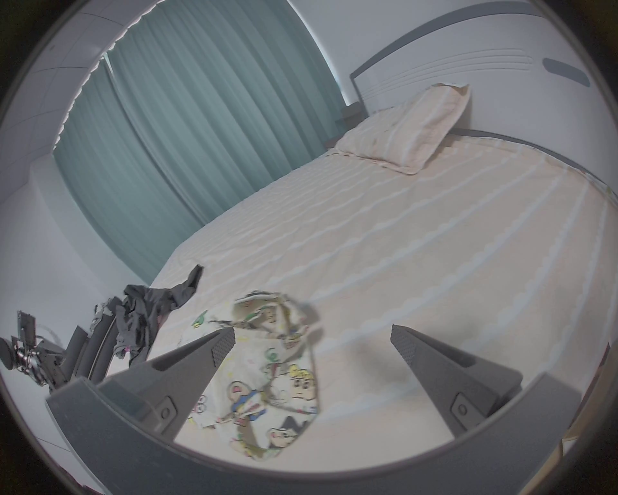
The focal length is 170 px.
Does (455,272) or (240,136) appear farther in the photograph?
(240,136)

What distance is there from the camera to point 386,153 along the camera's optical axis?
466 millimetres

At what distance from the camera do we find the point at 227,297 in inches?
14.10

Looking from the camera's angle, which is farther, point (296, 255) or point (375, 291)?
point (296, 255)

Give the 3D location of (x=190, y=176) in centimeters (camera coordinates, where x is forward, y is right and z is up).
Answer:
(129.9, -112.1, 67.1)

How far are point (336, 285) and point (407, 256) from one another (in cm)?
11.6

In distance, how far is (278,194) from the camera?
812 millimetres

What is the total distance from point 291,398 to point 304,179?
2.695 feet

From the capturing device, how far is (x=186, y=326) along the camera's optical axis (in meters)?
0.35

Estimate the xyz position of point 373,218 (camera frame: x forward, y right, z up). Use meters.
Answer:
(0.323, 0.133, 0.060)

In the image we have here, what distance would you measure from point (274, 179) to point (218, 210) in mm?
655

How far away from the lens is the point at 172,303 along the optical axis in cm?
45.8

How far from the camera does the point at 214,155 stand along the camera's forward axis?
1.25 metres

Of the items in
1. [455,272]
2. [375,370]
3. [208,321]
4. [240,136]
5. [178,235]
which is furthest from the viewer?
[178,235]

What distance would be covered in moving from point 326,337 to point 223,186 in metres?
1.64

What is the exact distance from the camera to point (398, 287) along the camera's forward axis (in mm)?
199

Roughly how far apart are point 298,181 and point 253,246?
0.49 m

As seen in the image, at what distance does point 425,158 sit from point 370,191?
0.20 metres

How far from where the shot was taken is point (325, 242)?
13.35 inches

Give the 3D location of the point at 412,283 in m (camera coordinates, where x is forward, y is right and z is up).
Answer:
(0.193, 0.135, -0.046)

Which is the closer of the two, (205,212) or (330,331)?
(330,331)

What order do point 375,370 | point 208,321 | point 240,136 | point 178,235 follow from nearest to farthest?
point 375,370, point 208,321, point 240,136, point 178,235

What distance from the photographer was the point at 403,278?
0.670 feet
